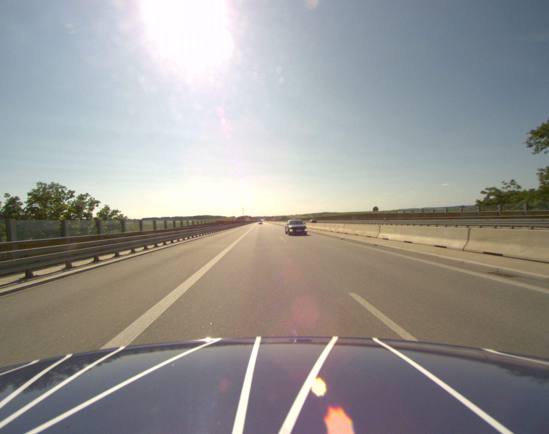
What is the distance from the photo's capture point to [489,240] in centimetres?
785

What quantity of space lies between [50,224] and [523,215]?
36.6 metres

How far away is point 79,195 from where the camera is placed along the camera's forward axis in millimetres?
16776

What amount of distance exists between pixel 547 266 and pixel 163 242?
1719cm

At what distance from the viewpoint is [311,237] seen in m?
19.7

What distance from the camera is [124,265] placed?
8.84 metres

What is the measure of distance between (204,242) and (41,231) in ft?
35.5

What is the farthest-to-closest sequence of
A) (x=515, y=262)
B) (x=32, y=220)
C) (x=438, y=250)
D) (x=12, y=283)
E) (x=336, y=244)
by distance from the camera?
(x=32, y=220) > (x=336, y=244) > (x=438, y=250) > (x=515, y=262) > (x=12, y=283)

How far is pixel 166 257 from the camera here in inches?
418

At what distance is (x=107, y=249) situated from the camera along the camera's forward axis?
8957 millimetres

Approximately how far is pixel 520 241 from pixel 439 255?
2.14 meters

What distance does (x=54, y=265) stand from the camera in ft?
21.3

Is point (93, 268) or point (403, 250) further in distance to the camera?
point (403, 250)

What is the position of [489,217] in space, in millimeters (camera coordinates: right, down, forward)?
(20573, 97, 23402)

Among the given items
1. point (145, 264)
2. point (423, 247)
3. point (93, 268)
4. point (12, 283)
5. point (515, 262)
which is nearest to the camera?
point (12, 283)

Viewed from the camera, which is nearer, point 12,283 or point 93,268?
point 12,283

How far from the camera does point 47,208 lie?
45.6 ft

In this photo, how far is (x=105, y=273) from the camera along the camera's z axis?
7312 millimetres

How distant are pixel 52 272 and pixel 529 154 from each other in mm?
35608

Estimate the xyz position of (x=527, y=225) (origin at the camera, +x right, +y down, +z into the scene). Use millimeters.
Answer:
(19426, 739, 18968)

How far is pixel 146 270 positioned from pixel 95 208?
14283 millimetres

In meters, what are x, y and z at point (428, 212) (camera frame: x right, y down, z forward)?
(20.17, -0.50, 31.45)

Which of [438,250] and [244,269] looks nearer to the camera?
[244,269]
